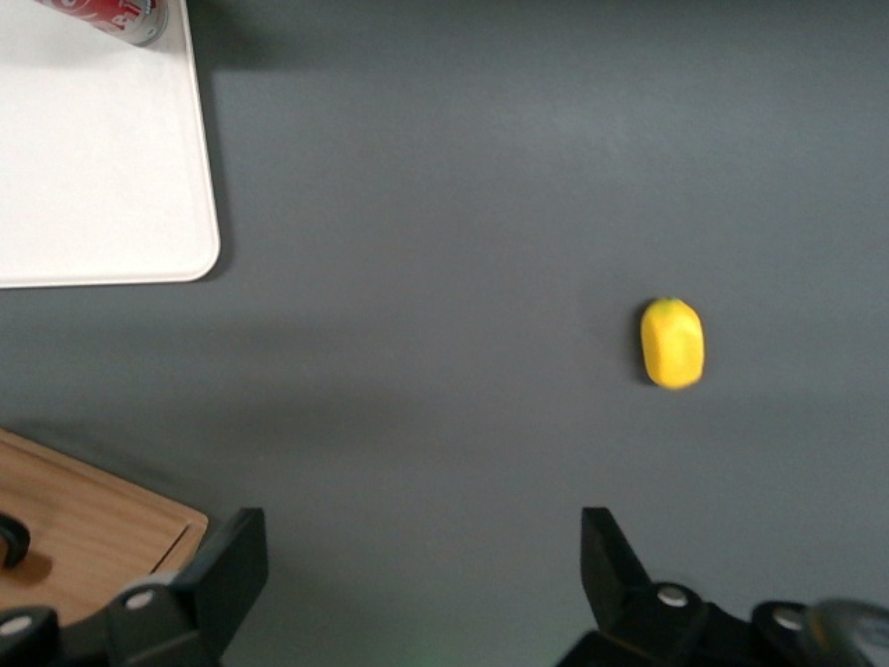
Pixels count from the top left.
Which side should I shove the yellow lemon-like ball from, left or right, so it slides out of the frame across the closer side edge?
Left
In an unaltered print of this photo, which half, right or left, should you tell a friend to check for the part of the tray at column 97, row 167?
Left
